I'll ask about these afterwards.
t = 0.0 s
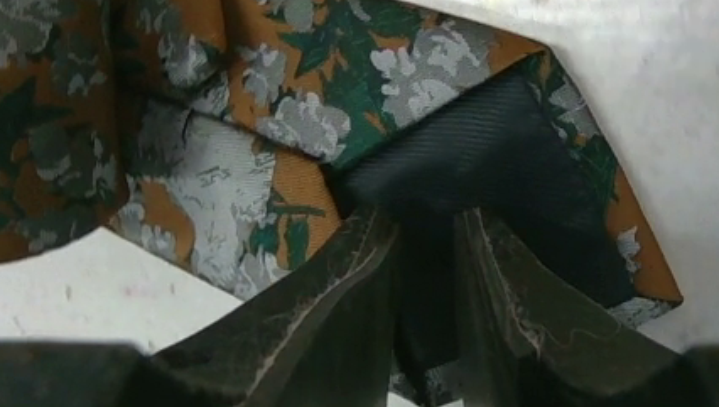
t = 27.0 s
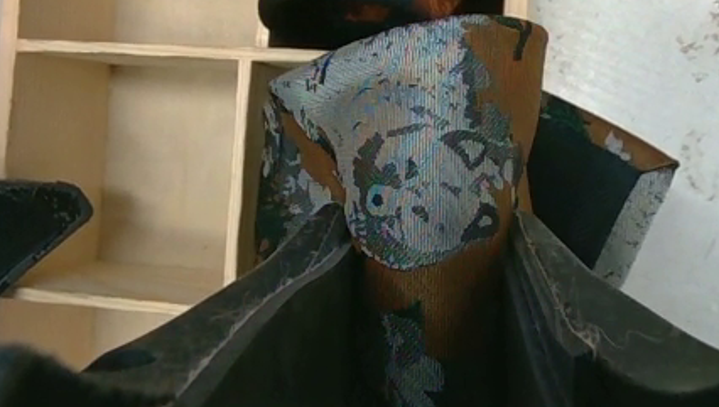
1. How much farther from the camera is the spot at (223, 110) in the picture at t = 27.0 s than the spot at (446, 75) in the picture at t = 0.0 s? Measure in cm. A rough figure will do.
13
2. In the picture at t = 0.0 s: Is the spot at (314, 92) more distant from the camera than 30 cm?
no
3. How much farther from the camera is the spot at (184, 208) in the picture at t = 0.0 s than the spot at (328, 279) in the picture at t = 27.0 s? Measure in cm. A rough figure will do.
6
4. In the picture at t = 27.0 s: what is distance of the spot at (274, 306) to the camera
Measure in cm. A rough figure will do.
9
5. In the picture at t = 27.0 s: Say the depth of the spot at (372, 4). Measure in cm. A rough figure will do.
17
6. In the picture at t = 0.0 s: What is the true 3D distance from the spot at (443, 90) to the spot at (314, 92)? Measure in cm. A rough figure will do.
3
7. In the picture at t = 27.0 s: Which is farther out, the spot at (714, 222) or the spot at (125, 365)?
spot at (714, 222)
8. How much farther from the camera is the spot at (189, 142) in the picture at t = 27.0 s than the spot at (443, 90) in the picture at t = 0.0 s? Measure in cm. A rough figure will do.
14
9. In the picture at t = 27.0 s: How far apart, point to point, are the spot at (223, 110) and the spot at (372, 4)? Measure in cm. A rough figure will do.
12
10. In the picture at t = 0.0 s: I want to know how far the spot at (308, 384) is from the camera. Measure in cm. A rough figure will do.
7
